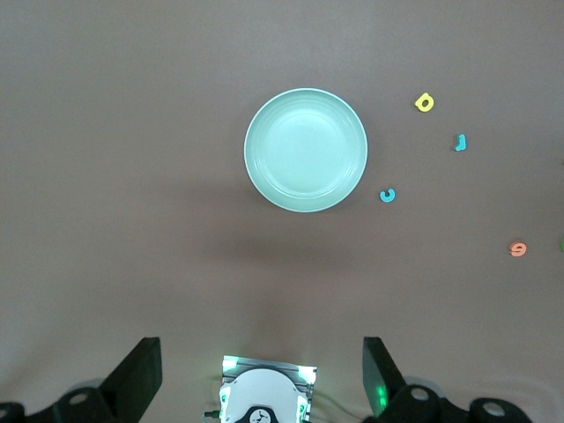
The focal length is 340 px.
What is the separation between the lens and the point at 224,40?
1.714 ft

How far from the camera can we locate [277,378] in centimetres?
68.8

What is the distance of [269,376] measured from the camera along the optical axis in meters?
0.687

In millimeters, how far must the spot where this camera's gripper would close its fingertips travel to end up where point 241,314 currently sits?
525

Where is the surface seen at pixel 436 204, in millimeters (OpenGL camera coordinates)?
(262, 18, -588)

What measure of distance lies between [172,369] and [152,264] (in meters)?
0.244

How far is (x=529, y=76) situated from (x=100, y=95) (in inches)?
26.69

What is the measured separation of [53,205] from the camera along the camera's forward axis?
615 millimetres

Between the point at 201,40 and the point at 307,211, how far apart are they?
12.45 inches

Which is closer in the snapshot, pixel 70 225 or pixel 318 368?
pixel 70 225

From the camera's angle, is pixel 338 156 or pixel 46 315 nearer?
pixel 338 156

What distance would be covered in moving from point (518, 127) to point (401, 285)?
0.329 m

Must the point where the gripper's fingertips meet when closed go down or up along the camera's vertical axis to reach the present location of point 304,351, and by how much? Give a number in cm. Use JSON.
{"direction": "down", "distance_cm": 21.2}

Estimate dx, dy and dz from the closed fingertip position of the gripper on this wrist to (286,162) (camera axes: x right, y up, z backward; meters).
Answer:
(0.014, 0.150, -0.405)

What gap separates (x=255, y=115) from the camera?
531 mm

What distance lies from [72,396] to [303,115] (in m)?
0.502

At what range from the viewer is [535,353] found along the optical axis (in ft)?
2.197

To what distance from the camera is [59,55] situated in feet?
1.766

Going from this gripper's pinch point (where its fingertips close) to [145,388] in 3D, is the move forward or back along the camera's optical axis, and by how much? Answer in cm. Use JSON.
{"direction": "back", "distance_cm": 3.1}

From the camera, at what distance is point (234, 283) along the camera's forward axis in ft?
2.123

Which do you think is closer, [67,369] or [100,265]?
[100,265]

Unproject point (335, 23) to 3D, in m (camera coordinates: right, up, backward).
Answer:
(0.076, 0.289, -0.510)

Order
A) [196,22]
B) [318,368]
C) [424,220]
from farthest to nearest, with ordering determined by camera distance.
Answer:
[318,368] > [424,220] > [196,22]

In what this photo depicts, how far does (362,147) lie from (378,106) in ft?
0.236

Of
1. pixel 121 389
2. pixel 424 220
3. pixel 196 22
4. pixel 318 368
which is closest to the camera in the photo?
pixel 121 389

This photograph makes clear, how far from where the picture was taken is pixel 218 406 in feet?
2.434

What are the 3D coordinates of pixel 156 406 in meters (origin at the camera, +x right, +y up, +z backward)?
(-0.284, -0.423, -0.749)
